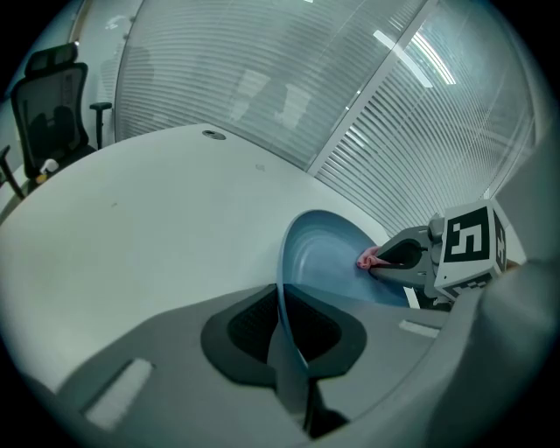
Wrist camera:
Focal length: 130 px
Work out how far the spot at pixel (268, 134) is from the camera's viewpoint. roughly 15.3 in
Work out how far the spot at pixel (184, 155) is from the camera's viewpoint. roughly 7.3 in
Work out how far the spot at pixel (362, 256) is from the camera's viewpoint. roughly 7.8 in
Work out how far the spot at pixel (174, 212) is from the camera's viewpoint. roughly 4.7 in
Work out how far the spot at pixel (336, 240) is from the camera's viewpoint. roughly 8.0 in
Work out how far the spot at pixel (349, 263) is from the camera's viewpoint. roughly 7.5 in
